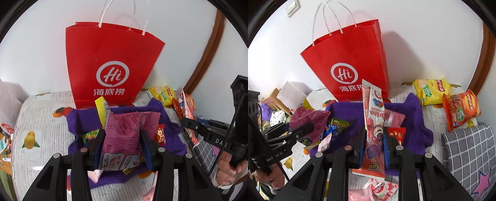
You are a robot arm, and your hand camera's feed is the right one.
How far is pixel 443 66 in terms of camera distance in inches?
11.73

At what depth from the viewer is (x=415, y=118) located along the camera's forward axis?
261mm

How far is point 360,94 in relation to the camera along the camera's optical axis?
1.116 feet

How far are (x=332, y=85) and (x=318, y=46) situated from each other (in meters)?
0.156

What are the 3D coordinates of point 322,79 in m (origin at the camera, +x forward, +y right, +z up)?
(0.286, -0.176, 0.090)

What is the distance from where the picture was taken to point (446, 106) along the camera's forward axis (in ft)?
0.814

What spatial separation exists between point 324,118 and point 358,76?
0.160 metres

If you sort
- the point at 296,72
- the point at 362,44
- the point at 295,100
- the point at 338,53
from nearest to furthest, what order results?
1. the point at 362,44
2. the point at 338,53
3. the point at 296,72
4. the point at 295,100

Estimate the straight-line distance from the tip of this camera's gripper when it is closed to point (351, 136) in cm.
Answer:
18.9

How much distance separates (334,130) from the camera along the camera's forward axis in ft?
0.865

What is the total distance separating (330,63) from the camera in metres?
0.223

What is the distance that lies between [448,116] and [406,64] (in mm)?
249

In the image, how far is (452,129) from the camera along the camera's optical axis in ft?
0.712

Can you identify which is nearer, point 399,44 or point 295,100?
point 399,44

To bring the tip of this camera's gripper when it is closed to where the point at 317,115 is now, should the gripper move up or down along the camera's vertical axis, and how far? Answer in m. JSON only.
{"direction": "up", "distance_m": 0.020}

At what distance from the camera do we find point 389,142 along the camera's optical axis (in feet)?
0.282

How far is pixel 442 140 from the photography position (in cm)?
21.8

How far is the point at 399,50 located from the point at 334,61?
22.9 centimetres

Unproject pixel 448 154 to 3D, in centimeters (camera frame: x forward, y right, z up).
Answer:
(17.0, 19.6, -13.0)

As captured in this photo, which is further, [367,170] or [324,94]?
[324,94]

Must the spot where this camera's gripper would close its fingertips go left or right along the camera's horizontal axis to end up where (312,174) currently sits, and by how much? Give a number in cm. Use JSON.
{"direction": "left", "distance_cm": 4.3}

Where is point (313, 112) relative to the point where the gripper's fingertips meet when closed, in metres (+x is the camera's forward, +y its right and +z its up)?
(0.017, -0.110, 0.023)

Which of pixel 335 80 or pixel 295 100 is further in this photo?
pixel 295 100

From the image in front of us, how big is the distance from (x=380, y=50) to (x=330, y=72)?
15.8 centimetres

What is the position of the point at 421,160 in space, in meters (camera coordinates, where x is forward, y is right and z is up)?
(0.063, 0.041, -0.046)

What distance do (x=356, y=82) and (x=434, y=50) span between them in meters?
0.311

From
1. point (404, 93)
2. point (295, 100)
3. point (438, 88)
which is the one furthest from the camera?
point (295, 100)
